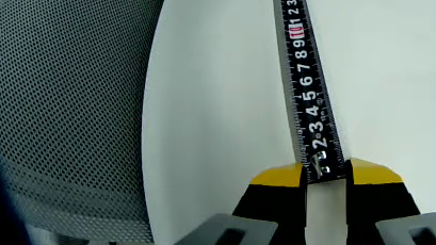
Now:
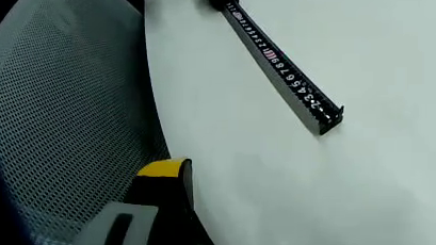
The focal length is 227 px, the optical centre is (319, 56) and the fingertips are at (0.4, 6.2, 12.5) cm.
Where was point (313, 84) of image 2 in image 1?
[330, 110]
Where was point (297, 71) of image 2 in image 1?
[320, 76]
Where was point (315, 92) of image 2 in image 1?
[327, 122]
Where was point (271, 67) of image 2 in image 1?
[287, 54]
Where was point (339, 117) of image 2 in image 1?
[339, 177]
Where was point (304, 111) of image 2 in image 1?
[299, 143]
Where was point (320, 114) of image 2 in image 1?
[316, 163]
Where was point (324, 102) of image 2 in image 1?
[332, 147]
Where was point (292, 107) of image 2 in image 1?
[291, 125]
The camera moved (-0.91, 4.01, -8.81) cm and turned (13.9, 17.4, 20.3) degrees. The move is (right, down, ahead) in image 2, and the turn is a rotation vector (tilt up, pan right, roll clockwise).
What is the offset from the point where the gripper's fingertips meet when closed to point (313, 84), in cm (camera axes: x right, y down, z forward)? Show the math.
In image 1: (330, 110)
Lens distortion: small
Corrected for the turn = (330, 110) rotated by (-13.9, -17.4, -20.3) degrees = (290, 179)
Parallax in y = 179 − 84 = 95 px
Pixels from centre = 179 − 56 = 123 px
Depth = (focal length × move down − pixels from centre × move ahead) ÷ parallax = (227 × 4.01 − 123 × (-8.81)) ÷ 95 = (910.27 − (-1083.63)) ÷ 95 = 1993.9 ÷ 95 = 21.0 cm
Right of the camera = (x − centre x) × depth ÷ focal length = (313 − 319) × 21.0 ÷ 227 = -0.6 cm
Down from the camera = (y − centre y) × depth ÷ focal length = (84 − 56) × 21.0 ÷ 227 = 2.6 cm
From the fingertips = (right, down, depth) − fingertips = (-0.6, 2.6, 21.0) − (0.4, 6.2, 12.5) = (-1.0, -3.6, 8.5) cm
If I closed now, would that point be between the fingertips? no
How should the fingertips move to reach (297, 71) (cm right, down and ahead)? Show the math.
In image 1: (320, 76)
Lens distortion: small
Corrected for the turn = (320, 76) rotated by (-13.9, -17.4, -20.3) degrees = (266, 146)
Parallax in y = 146 − 71 = 75 px
Pixels from centre = 146 − 56 = 90 px
Depth = (focal length × move down − pixels from centre × move ahead) ÷ parallax = (227 × 4.01 − 90 × (-8.81)) ÷ 75 = (910.27 − (-792.9)) ÷ 75 = 1703.17 ÷ 75 = 22.7 cm
Right of the camera = (x − centre x) × depth ÷ focal length = (297 − 319) × 22.7 ÷ 227 = -2.2 cm
Down from the camera = (y − centre y) × depth ÷ focal length = (71 − 56) × 22.7 ÷ 227 = 1.5 cm
From the fingertips = (right, down, depth) − fingertips = (-2.2, 1.5, 22.7) − (0.4, 6.2, 12.5) = (-2.6, -4.7, 10.2) cm
If I closed now, would that point be between the fingertips? no
